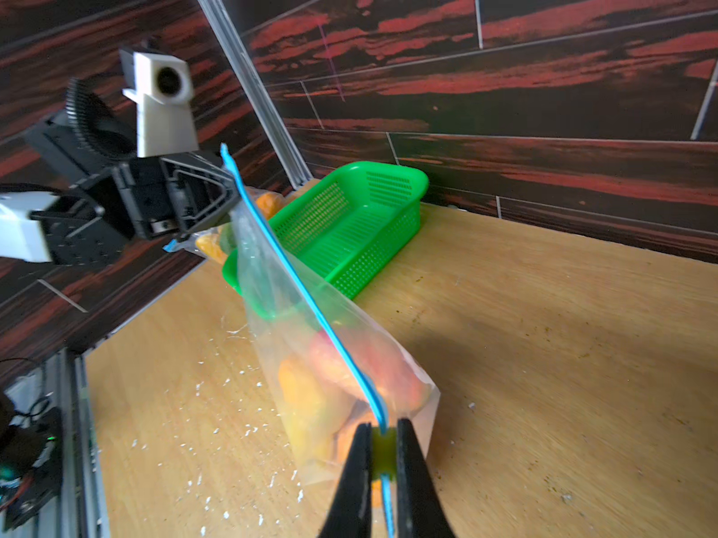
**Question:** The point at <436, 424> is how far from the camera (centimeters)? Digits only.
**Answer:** 34.8

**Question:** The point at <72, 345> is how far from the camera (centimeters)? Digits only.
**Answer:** 78.6

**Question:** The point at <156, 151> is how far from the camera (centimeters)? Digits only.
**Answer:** 28.8

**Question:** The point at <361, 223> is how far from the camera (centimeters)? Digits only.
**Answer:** 68.4

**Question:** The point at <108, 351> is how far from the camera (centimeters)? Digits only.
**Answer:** 70.4

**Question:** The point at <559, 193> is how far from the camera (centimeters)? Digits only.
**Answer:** 43.6

